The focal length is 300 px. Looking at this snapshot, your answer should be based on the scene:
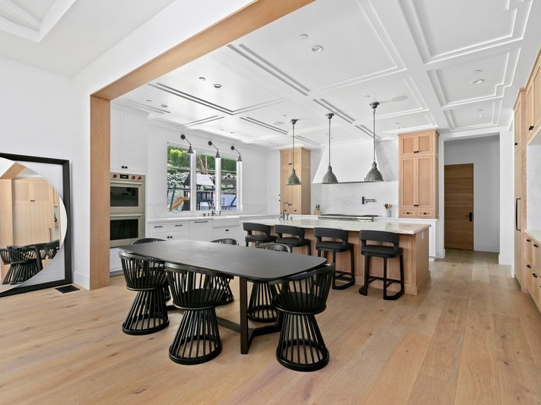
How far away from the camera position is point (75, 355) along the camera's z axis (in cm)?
230

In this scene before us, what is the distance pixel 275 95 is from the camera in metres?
4.36

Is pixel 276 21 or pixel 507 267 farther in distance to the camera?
pixel 507 267

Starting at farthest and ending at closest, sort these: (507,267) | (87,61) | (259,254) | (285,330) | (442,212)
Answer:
(442,212), (507,267), (87,61), (259,254), (285,330)

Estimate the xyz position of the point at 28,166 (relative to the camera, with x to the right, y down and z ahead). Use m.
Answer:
(-3.11, -0.46, 3.85)

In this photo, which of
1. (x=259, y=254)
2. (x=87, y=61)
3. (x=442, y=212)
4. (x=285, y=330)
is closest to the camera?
(x=285, y=330)

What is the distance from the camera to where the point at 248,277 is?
78.2 inches

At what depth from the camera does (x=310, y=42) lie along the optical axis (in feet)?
9.62

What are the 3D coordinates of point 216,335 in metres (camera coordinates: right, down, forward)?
(-0.44, 1.08, 2.40)

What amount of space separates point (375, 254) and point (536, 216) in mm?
2011

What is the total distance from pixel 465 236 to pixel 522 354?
5833 millimetres

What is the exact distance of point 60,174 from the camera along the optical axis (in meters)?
4.13

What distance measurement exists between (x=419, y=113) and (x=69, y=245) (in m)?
5.89

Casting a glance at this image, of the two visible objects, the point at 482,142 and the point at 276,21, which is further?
the point at 482,142

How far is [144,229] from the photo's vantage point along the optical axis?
5.04 meters

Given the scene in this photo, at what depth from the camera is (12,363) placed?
221 cm

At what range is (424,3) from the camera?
2358 millimetres

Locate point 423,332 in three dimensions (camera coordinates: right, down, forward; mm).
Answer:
(1399, 1190, 2685)

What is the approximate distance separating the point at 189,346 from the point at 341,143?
20.7 feet

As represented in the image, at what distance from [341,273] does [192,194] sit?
3.87 metres

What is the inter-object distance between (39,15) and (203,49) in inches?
72.9

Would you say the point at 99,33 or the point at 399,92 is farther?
the point at 399,92

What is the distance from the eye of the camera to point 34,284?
390 cm
